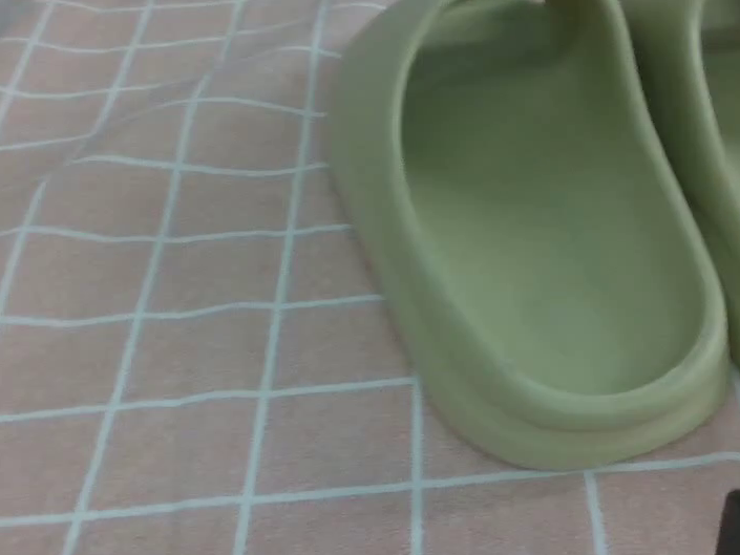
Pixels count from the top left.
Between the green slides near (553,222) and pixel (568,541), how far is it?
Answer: 11.5 cm
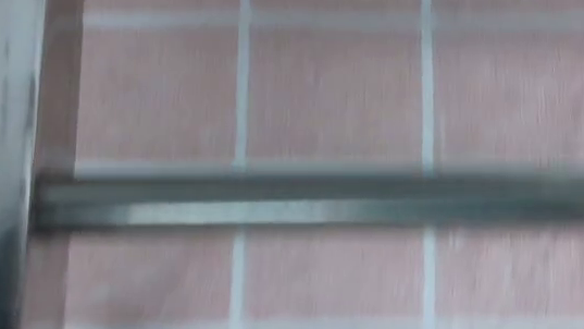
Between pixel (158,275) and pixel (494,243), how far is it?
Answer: 8.6 cm
